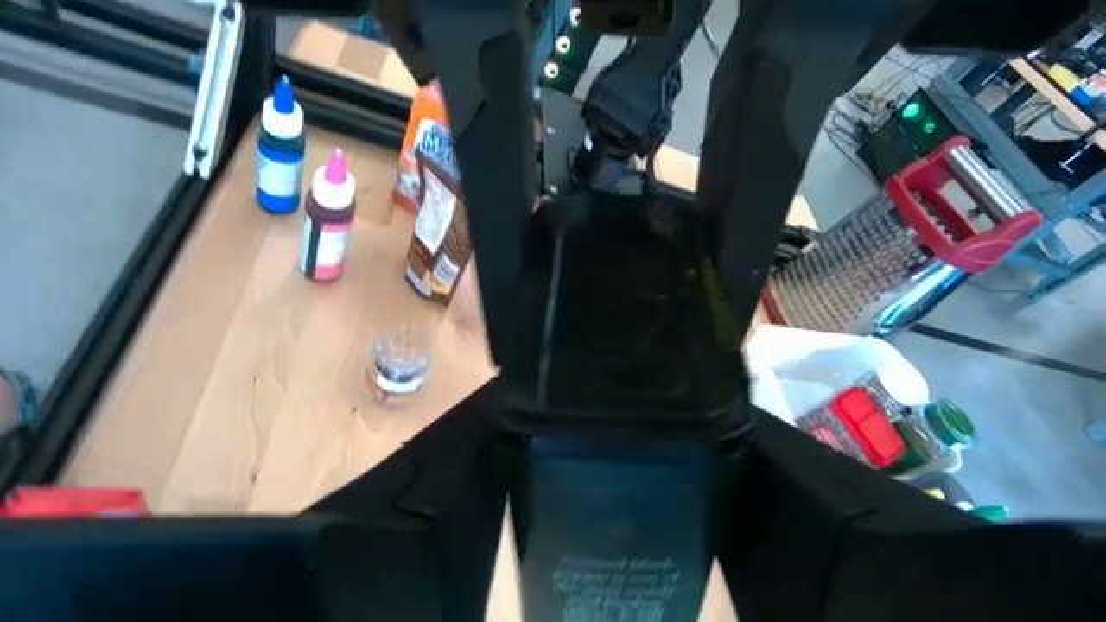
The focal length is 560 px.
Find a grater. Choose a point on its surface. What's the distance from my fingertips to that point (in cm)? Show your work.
Where the fingertips would meet: at (603, 403), depth ~ 10.9 cm
Grater: at (889, 261), depth ~ 55.7 cm
Forward = object depth - fingertip depth = 55.7 - 10.9 = 44.8 cm
Right of the fingertips ~ 32.9 cm
Down from the fingertips ~ -6.5 cm
Distance = sqrt(forward**2 + right**2 + down**2) = sqrt(44.8**2 + 32.9**2 + (-6.5)**2) = 56.0 cm
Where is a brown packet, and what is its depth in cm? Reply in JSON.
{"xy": [439, 253], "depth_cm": 44.9}
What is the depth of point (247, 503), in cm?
33.9
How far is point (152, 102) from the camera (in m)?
1.587
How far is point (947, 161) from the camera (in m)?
0.537
